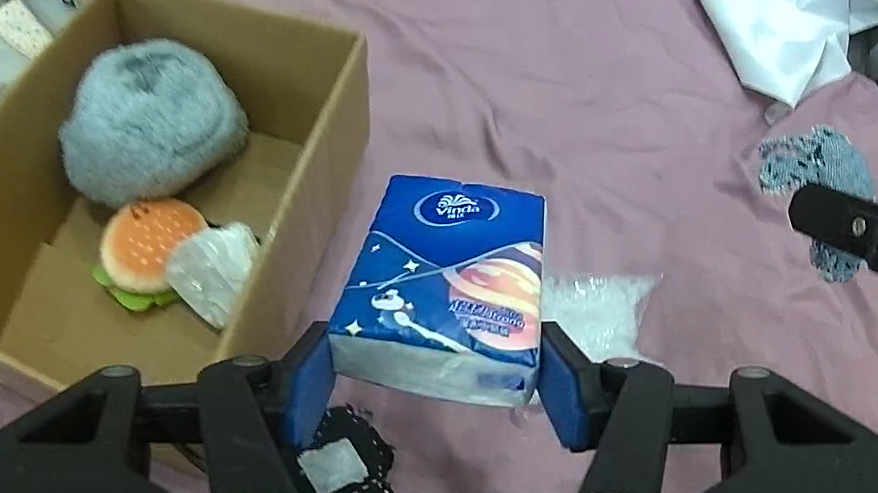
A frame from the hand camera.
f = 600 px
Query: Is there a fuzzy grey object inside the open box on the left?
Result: Yes, a fuzzy grey object is in the box.
Query: Depth reading at the blue tissue pack at (x=449, y=283)?
Result: about 5 in
Query: need width of the blue tissue pack at (x=449, y=283)
Result: about 2 in
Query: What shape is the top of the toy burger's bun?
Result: Round and domed
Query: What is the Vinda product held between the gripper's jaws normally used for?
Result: It holds paper tissues, which are used for wiping hands, faces or spills.
